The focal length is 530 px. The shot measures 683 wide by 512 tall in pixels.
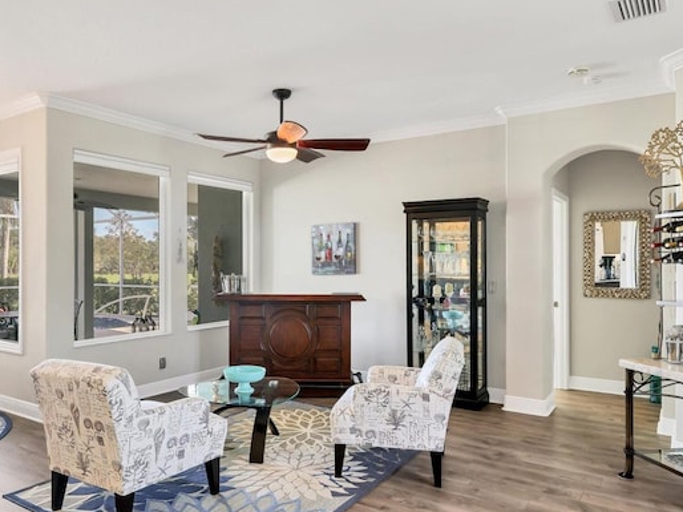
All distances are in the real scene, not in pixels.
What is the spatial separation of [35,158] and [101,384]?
3.09 metres

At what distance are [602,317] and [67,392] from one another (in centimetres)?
529

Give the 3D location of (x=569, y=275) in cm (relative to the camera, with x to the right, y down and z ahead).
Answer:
(251, 22, 604)

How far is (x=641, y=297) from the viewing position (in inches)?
224

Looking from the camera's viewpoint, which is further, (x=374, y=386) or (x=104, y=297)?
(x=104, y=297)

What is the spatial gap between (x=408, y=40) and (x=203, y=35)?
1.33 meters

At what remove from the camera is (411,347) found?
5.51 metres

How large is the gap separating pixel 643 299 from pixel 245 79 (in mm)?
4556

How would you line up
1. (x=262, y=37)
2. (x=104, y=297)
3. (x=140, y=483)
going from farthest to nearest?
(x=104, y=297), (x=262, y=37), (x=140, y=483)

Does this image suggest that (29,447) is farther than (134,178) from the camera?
No

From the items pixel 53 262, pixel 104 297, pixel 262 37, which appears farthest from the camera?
pixel 104 297

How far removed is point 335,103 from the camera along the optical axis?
15.9 ft

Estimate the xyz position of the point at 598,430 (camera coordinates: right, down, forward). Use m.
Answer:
(2.14, 1.45, 4.61)

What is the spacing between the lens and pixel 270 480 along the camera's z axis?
3.39 meters

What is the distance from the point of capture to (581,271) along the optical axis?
6.00 m

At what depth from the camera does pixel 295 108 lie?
5021 millimetres

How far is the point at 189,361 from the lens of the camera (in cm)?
594

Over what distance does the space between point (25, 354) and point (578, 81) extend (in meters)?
5.35

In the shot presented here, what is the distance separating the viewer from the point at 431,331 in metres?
5.52

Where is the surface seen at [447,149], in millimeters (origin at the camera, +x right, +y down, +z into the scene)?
(1117, -1132, 5719)

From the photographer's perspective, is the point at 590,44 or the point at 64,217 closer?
the point at 590,44

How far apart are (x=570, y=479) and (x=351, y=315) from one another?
9.39ft

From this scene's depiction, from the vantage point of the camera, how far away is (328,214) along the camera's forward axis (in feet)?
21.2
